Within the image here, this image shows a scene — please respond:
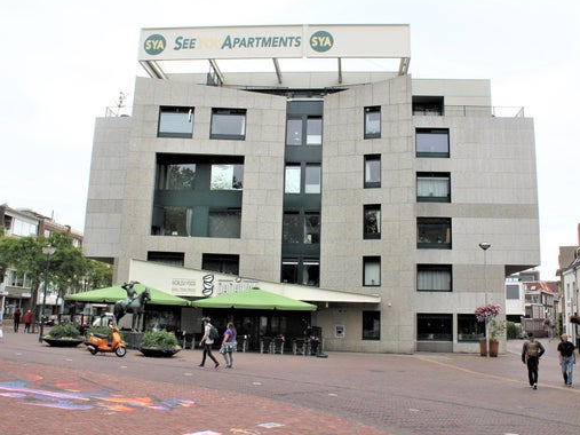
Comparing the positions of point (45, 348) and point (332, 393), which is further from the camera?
point (45, 348)

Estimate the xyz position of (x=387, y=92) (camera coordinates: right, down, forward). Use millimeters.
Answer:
(6112, -7872, 36098)

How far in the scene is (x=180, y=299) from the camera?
1183 inches

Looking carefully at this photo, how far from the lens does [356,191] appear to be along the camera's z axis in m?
35.6

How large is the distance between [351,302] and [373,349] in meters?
3.01

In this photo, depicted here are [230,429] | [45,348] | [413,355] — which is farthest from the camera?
[413,355]

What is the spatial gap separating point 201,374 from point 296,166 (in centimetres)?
2155

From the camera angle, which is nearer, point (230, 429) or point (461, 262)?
point (230, 429)

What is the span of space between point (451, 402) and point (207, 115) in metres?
27.4

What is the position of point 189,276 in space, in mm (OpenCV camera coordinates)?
(-5508, 3225, 31814)

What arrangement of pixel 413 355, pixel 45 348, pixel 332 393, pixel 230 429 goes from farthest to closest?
1. pixel 413 355
2. pixel 45 348
3. pixel 332 393
4. pixel 230 429

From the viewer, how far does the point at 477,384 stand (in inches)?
702

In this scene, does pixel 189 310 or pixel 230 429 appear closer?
pixel 230 429

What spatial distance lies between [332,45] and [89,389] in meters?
29.7

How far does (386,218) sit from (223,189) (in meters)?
10.6

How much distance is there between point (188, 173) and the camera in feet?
125

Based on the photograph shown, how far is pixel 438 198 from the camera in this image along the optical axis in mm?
37218

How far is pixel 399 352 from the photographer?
109 ft

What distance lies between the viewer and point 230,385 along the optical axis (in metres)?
15.3

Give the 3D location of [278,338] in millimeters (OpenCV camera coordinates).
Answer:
(-570, 6065, 29082)

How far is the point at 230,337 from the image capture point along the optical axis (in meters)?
20.3

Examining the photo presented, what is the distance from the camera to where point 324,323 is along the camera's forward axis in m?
34.7

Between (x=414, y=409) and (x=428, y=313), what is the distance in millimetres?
24724
